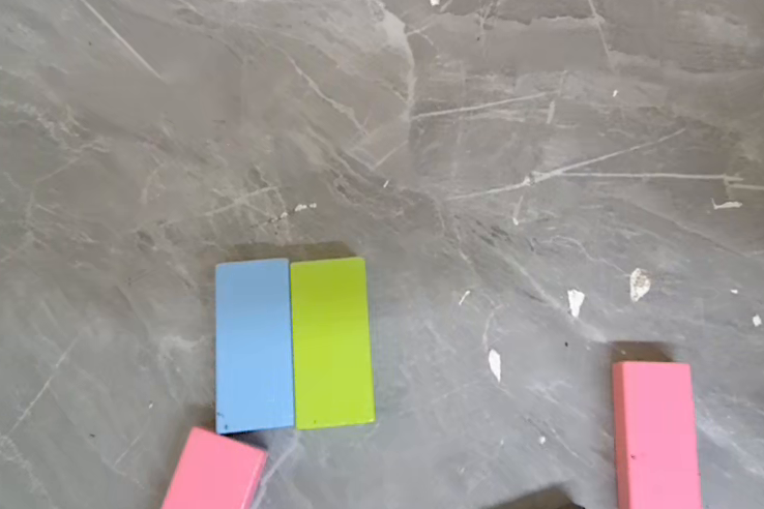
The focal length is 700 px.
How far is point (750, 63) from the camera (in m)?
0.34
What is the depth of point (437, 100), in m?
0.32
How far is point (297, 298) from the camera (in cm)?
27.4
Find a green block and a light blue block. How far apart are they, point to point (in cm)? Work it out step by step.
Green block: at (331, 282), depth ≈ 27.8 cm
Light blue block: at (256, 291), depth ≈ 27.4 cm
Difference in the image plane ≈ 2.9 cm
Depth difference = 27.8 − 27.4 = 0.4 cm
Distance = √(difference in the image plane² + depth difference²) = √(2.9² + 0.4²) = 2.9 cm
